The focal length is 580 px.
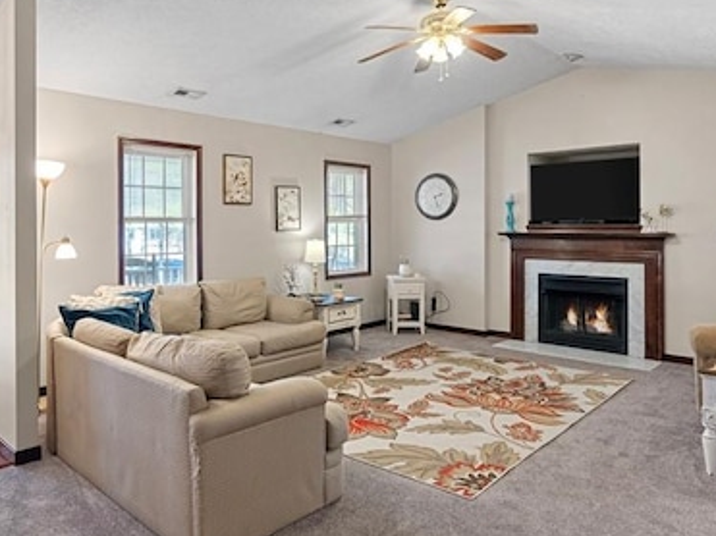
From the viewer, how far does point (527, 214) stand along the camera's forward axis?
6.98 metres

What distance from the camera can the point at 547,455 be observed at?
12.1 ft

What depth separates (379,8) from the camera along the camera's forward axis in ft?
13.1

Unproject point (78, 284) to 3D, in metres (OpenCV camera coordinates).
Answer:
(-2.36, 0.14, 4.57)

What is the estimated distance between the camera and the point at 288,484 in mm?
2653

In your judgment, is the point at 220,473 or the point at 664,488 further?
the point at 664,488

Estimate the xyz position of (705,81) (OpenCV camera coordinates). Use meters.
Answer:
(3.24, -1.79, 5.89)

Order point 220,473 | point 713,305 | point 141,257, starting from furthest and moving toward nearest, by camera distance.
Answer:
point 713,305, point 141,257, point 220,473

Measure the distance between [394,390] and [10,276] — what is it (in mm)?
3041

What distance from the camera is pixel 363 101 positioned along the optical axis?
6.05 meters

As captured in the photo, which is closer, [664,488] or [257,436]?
[257,436]

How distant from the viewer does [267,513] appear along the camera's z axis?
256 cm

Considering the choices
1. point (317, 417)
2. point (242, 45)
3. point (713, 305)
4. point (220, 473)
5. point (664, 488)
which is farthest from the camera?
point (713, 305)

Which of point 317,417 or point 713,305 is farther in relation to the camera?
point 713,305

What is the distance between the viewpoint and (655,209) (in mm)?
6265

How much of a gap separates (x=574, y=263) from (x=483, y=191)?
50.4 inches

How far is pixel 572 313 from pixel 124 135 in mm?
5147

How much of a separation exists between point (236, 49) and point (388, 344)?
12.1ft

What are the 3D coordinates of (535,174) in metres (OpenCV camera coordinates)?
(1.99, -1.10, 6.94)

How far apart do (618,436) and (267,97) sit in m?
3.96

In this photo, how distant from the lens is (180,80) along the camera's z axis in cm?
463

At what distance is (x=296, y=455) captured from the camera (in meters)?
2.68

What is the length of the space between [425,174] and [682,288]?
3049 mm
